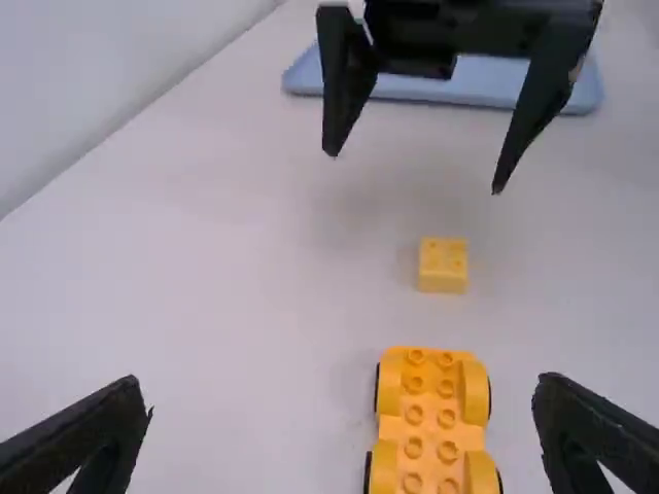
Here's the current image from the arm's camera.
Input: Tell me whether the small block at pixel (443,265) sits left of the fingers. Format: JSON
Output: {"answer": false}
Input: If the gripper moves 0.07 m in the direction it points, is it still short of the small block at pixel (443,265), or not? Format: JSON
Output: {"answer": true}
